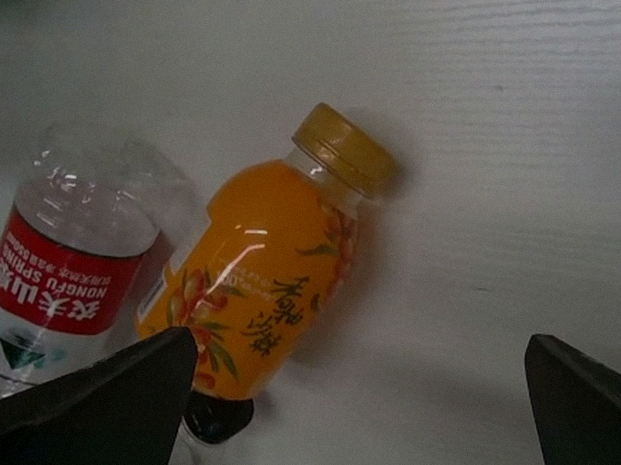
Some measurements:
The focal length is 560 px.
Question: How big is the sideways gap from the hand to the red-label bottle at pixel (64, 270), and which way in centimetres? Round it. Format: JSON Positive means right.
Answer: {"right_cm": -15}

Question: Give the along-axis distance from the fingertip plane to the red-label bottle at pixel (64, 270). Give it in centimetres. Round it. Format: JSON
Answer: {"result_cm": 9}

